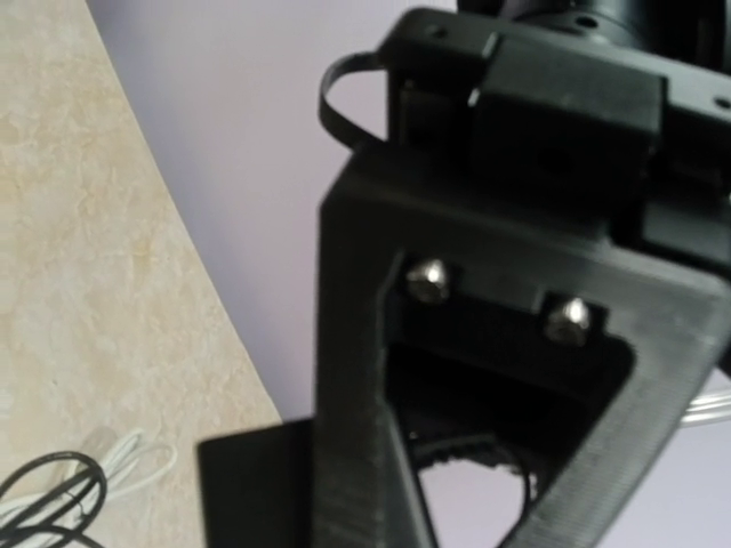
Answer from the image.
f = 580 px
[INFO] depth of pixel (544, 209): 3 in
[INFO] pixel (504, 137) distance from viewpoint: 3 in
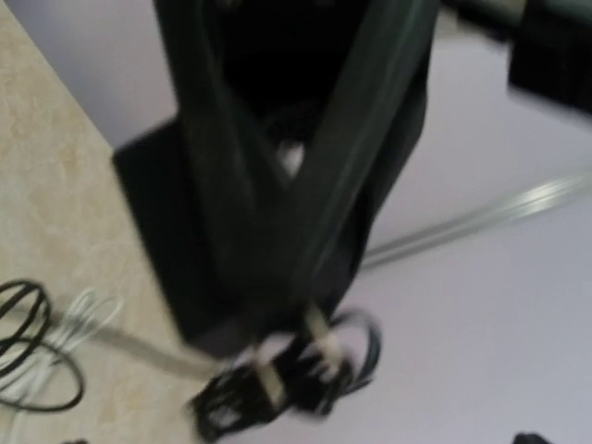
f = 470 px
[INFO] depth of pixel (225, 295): 3 in
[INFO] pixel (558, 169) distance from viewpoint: 28 in
